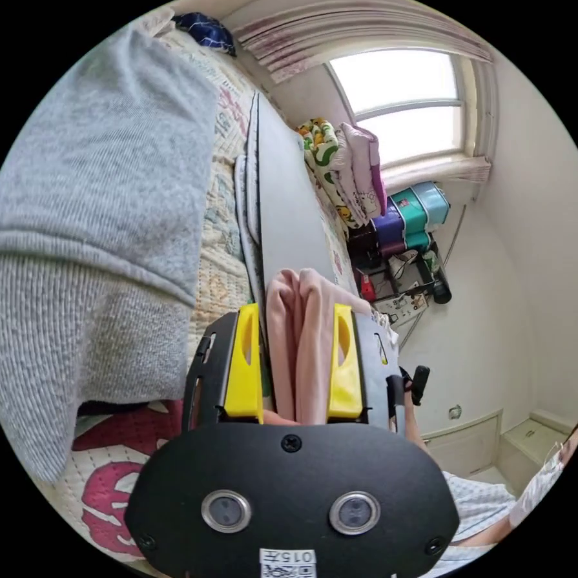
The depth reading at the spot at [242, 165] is 0.419 m.
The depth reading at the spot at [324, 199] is 1.641 m.
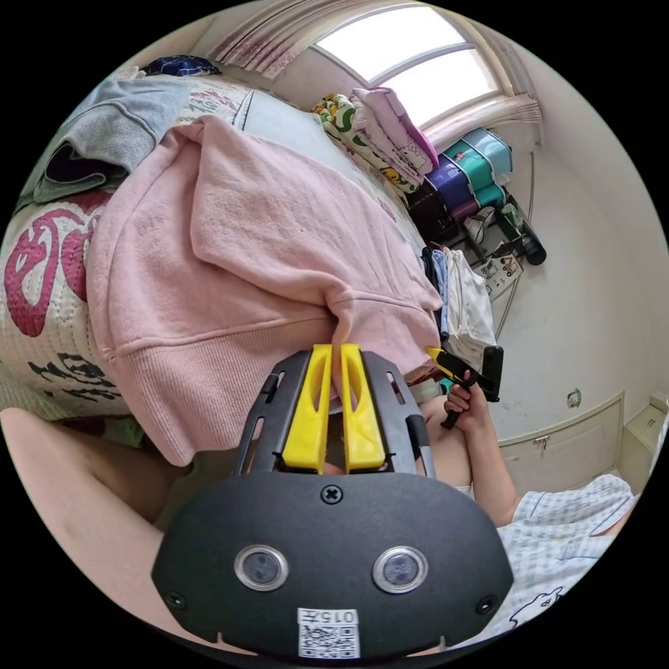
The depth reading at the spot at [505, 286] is 2.125 m.
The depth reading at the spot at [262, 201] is 0.184 m.
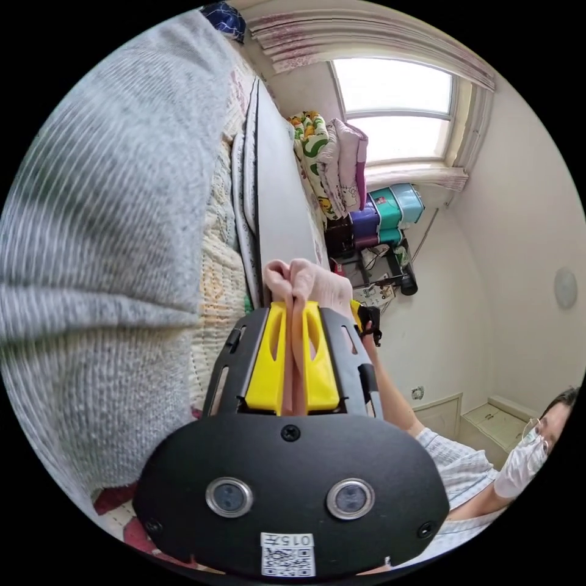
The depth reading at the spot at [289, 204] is 0.549 m.
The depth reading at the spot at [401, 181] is 2.135 m.
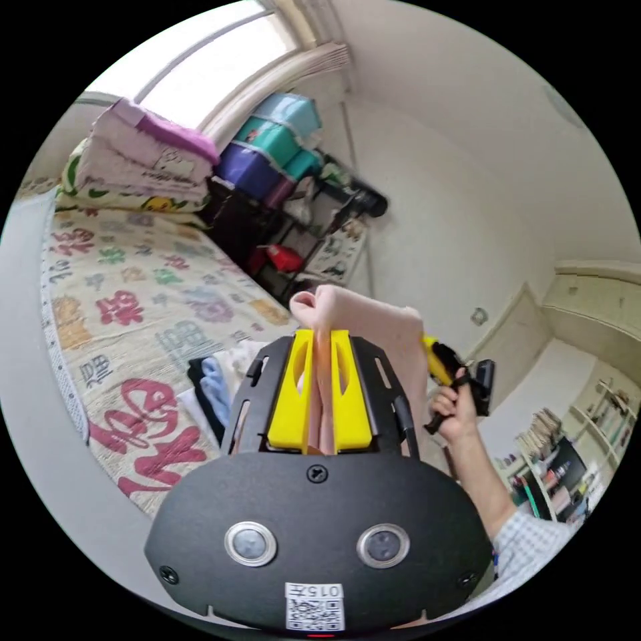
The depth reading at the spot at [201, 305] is 0.720 m.
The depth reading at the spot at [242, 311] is 0.903 m.
